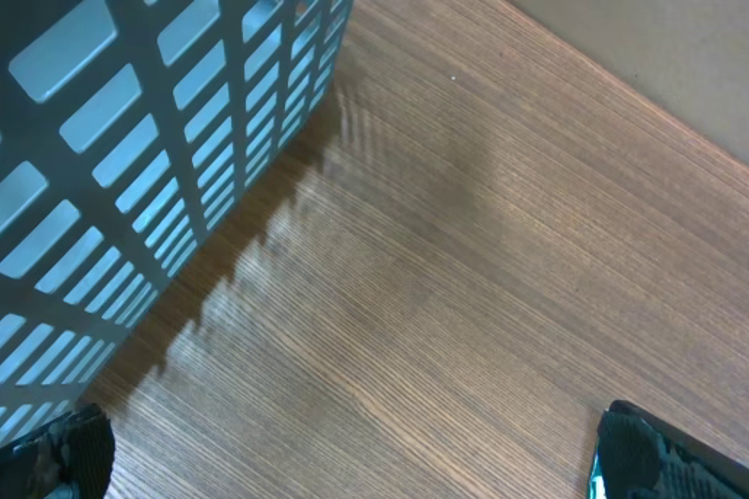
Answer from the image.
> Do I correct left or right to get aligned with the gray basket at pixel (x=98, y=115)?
left
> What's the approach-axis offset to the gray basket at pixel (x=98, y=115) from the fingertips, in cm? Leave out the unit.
5.9
